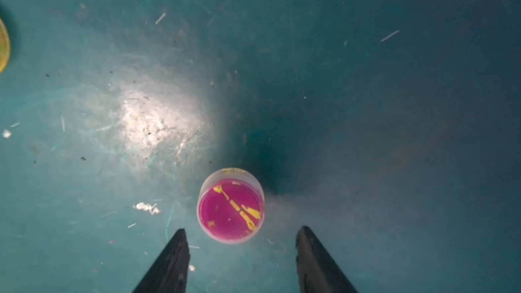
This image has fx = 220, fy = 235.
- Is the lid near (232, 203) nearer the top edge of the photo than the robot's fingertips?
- Yes.
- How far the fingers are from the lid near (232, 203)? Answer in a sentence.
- The straight-line distance between the gripper tips and the lid near (232, 203) is 19 mm.
